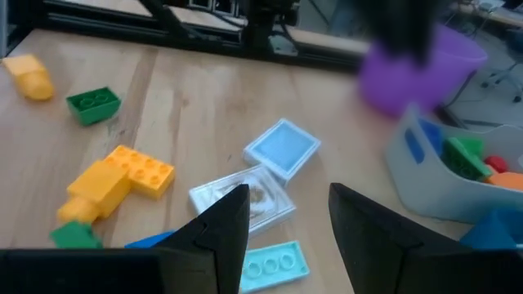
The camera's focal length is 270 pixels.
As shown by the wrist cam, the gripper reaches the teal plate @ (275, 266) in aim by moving down.
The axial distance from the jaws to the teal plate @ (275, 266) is 8.7cm.
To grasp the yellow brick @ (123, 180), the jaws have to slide left.
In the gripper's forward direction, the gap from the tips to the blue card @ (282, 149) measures 21.1cm.
